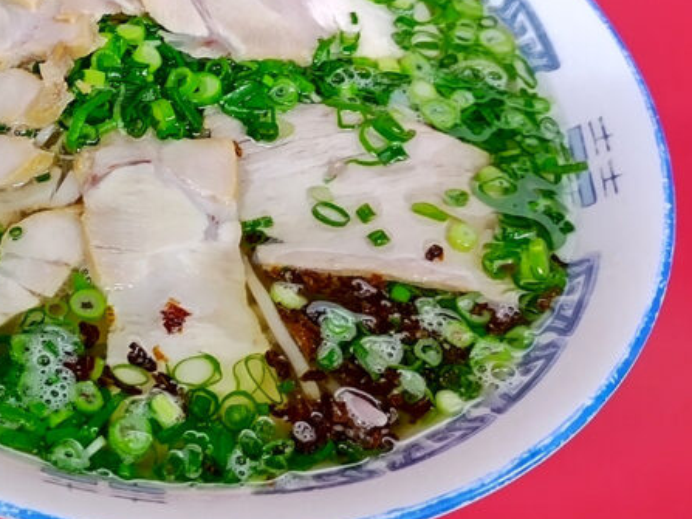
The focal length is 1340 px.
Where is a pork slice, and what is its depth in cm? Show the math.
Pixel: (373, 188)
Edge pixels: (212, 126), (513, 287)
Apparent span = √((513 - 212)² + (287 - 126)²) = 341 px
Real span ≈ 7.3 cm
Distance = focal length × real span / apparent span = 1340 × 7.3 / 341 = 28.7 cm
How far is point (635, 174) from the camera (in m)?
0.275
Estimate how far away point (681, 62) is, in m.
0.352
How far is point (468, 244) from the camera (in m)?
0.280
